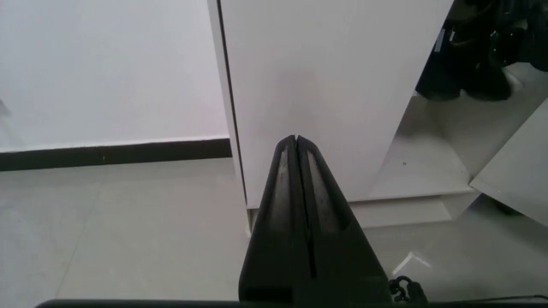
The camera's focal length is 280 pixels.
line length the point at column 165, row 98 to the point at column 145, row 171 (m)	0.242
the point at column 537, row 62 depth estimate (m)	0.362
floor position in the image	column 112, row 231
